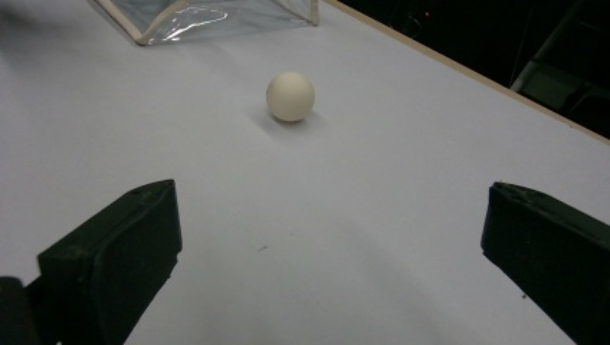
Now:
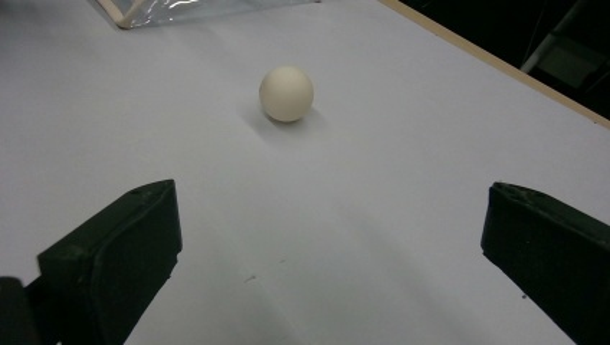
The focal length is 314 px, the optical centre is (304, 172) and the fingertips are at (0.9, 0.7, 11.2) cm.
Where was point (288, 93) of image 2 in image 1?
[292, 95]
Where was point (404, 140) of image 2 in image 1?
[399, 140]
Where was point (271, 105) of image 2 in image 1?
[276, 106]
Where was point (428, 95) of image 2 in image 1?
[419, 103]
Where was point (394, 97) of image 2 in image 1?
[388, 104]
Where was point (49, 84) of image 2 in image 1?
[75, 88]
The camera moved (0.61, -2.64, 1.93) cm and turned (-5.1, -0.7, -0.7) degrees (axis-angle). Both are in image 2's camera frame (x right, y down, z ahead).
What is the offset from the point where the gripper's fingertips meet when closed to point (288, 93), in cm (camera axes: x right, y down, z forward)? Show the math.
Match in image 1: (292, 95)
Lens distortion: small
Without the rotation = (292, 95) rotated by (5.1, 0.7, 0.7) degrees = (297, 65)
Parallax in y = 65 - 93 = -28 px
Pixels from centre = 65 - 172 = -107 px
Depth = (focal length * move down - pixels from centre * move ahead) / parallax = (314 * (-2.64) - (-107) * 1.93) / (-28) = (-828.96 - (-206.51)) / (-28) = -622.45 / (-28) = 22.2 cm
Right of the camera = (x - centre x) * depth / focal length = (288 - 304) * 22.2 / 314 = -1.1 cm
Down from the camera = (y - centre y) * depth / focal length = (93 - 172) * 22.2 / 314 = -5.6 cm
From the fingertips = (right, down, depth) - fingertips = (-1.1, -5.6, 22.2) - (0.9, 0.7, 11.2) = (-2.0, -6.3, 11.0) cm
Would closing now pinch that exact spot? no
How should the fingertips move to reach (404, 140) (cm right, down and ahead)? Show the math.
Match in image 1: (399, 140)
Lens distortion: small
Without the rotation = (399, 140) rotated by (5.1, 0.7, 0.7) degrees = (405, 112)
Parallax in y = 112 - 140 = -28 px
Pixels from centre = 112 - 172 = -60 px
Depth = (focal length * move down - pixels from centre * move ahead) / parallax = (314 * (-2.64) - (-60) * 1.93) / (-28) = (-828.96 - (-115.8)) / (-28) = -713.16 / (-28) = 25.5 cm
Right of the camera = (x - centre x) * depth / focal length = (404 - 304) * 25.5 / 314 = 8.1 cm
Down from the camera = (y - centre y) * depth / focal length = (140 - 172) * 25.5 / 314 = -2.6 cm
From the fingertips = (right, down, depth) - fingertips = (8.1, -2.6, 25.5) - (0.9, 0.7, 11.2) = (7.2, -3.3, 14.3) cm
Would closing now pinch that exact spot? no
